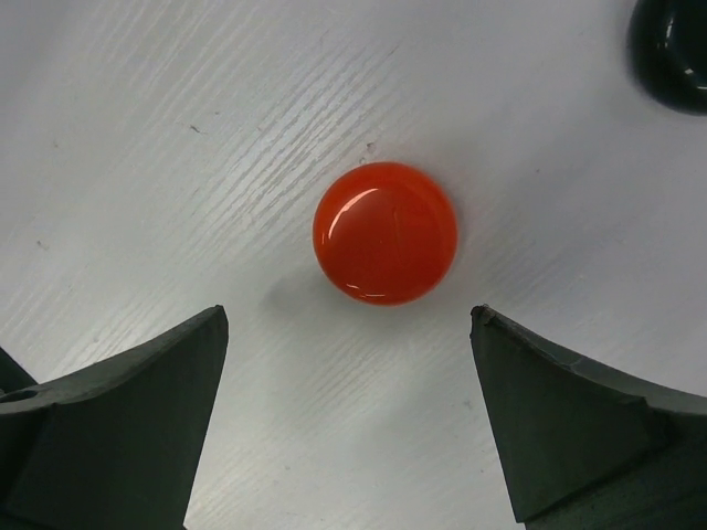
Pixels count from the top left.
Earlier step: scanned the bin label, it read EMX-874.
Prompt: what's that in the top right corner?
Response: a glossy black rounded object, partly cut off

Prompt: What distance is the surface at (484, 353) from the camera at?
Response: 13.4 cm

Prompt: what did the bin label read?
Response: EMX-874

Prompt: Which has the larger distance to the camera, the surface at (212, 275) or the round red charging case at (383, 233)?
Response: the surface at (212, 275)

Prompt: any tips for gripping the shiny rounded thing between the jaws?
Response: grip it low on the sides, gently

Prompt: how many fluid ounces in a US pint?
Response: 16 fl oz

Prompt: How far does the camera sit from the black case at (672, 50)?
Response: 11.5 cm

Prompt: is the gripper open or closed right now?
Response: open

